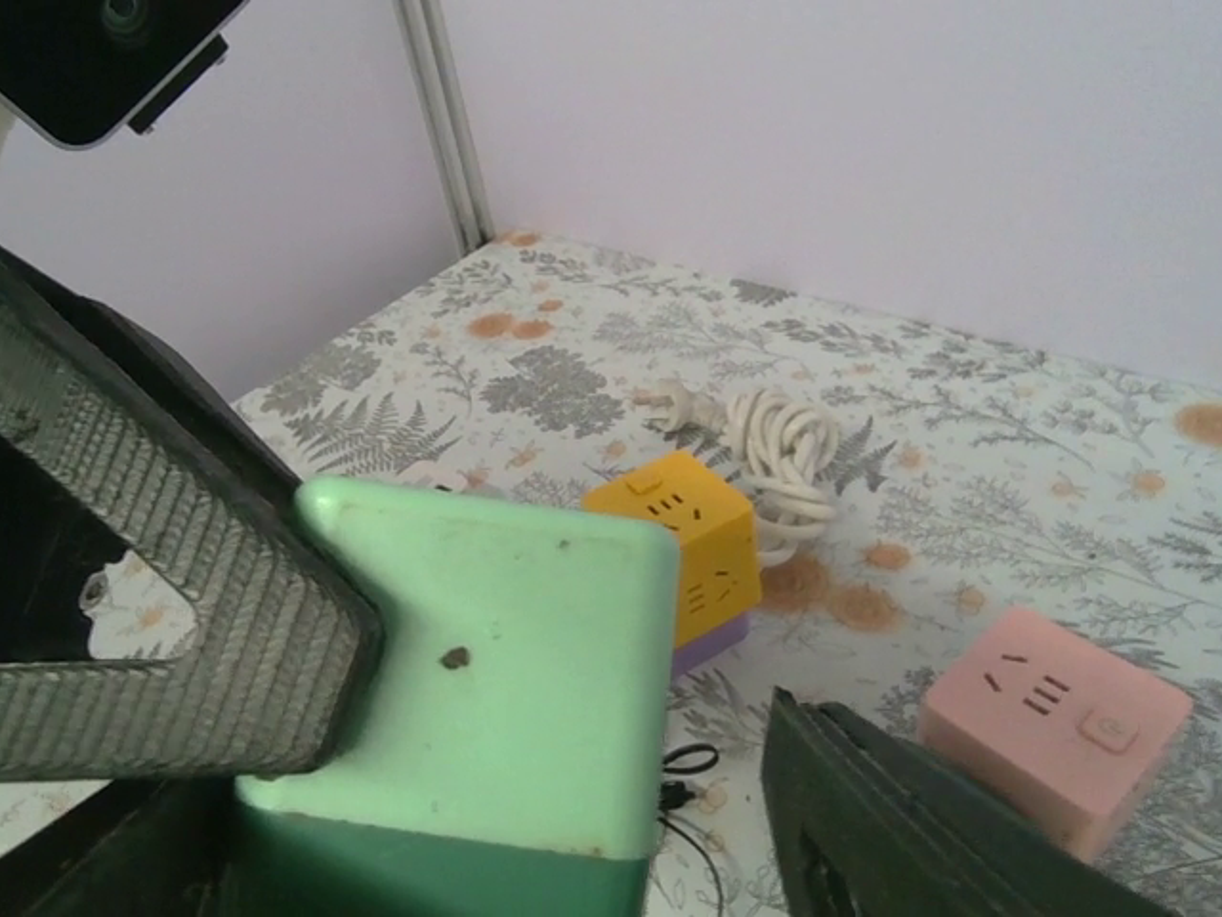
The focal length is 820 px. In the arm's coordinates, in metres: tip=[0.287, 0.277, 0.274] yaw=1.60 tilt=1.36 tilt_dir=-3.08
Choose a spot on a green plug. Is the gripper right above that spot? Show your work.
Green plug: at (485, 650)
Where the gripper would land: (531, 757)
Offset right in the image ~ 0.000 m
Offset up in the image ~ -0.005 m, after correcting for the viewing angle (in raw pixels, the point is above the landing spot)
Image right, in the arm's axes = (cos(yaw), sin(yaw)) = (cos(1.60), sin(1.60)) = (-0.029, 1.000)
Image up, in the arm's axes = (-sin(yaw), cos(yaw)) = (-1.000, -0.029)
Move = offset right * image right + offset up * image up = 0.000 * (-0.029, 1.000) + (-0.005) * (-1.000, -0.029) = (0.005, 0.000) m
Target = tip + move = (0.287, 0.277) + (0.005, 0.000) = (0.292, 0.277) m
Distance to move = sqrt(0.005**2 + 0.000**2) = 0.005 m
Lined up (within 0.02 m)? 0.005 < 0.02, so yes
